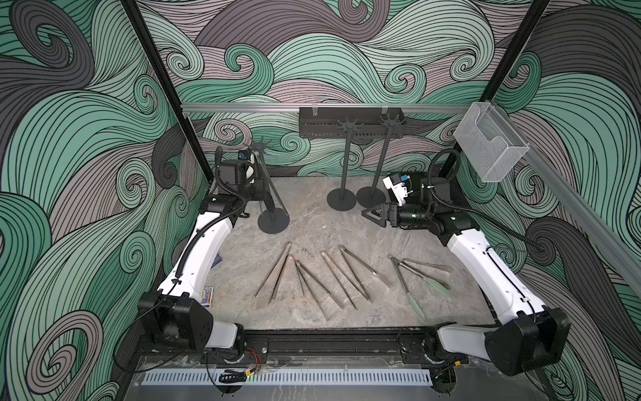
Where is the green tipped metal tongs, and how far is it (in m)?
(438, 287), 0.864 m
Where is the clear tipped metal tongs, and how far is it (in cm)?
(423, 264), 93.9 cm
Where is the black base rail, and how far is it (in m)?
(399, 347), 0.751 m
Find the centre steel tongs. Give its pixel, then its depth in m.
(308, 281), 0.896 m
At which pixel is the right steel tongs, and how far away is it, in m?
(325, 262), 0.942 m
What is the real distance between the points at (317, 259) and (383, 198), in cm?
43.8
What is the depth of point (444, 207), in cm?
59.0
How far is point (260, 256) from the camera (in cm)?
96.4
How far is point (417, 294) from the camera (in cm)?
86.6
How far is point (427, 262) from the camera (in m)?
0.94
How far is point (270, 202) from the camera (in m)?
0.87
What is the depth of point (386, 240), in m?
1.01
